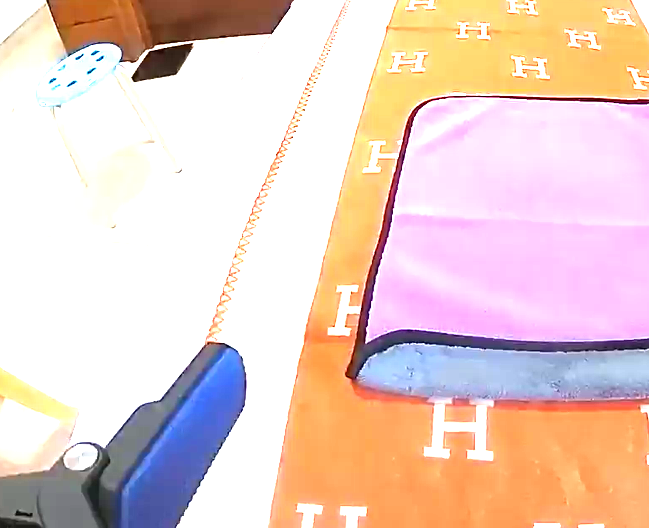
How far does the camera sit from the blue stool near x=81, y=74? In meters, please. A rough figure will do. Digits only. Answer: 1.37
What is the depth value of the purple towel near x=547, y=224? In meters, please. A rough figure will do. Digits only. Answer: 0.40
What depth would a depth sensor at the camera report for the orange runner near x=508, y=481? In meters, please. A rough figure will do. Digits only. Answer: 0.30
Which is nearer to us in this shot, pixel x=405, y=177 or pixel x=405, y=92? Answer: pixel x=405, y=177
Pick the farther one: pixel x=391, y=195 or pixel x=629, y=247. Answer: pixel x=391, y=195
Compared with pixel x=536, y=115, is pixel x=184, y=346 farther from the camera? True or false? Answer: false
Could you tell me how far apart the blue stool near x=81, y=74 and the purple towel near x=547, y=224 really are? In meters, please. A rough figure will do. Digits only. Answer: 1.44
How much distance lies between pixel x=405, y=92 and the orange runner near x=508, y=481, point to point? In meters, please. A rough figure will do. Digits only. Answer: 0.42
